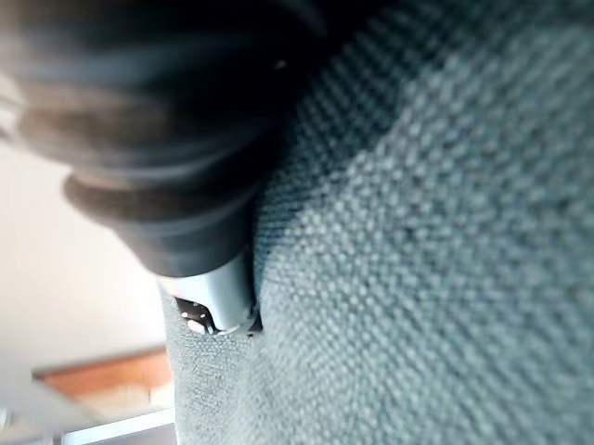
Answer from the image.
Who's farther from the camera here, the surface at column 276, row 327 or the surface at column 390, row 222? surface at column 276, row 327
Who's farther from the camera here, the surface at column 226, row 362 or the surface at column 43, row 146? surface at column 226, row 362
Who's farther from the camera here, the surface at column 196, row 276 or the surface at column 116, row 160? surface at column 196, row 276
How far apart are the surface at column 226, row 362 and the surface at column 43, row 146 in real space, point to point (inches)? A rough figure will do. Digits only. 3
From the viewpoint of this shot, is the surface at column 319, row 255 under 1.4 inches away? no
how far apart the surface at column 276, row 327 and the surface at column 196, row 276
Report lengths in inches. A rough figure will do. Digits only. 1
